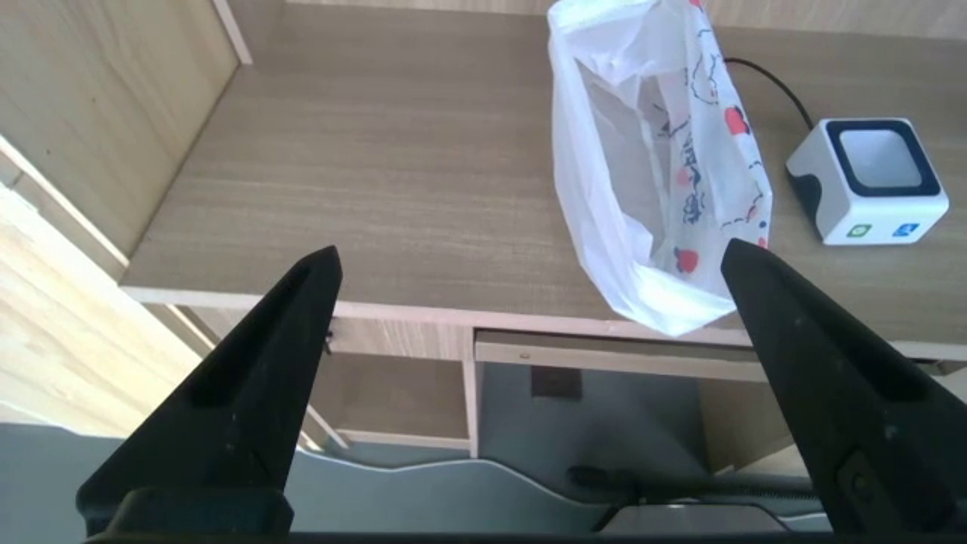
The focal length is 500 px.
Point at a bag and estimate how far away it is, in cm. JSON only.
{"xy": [664, 166], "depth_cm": 52.4}
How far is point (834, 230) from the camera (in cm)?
46.2
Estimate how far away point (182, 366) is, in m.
0.631
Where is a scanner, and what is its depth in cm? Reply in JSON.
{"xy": [869, 174], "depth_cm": 45.5}
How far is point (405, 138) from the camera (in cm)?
54.6
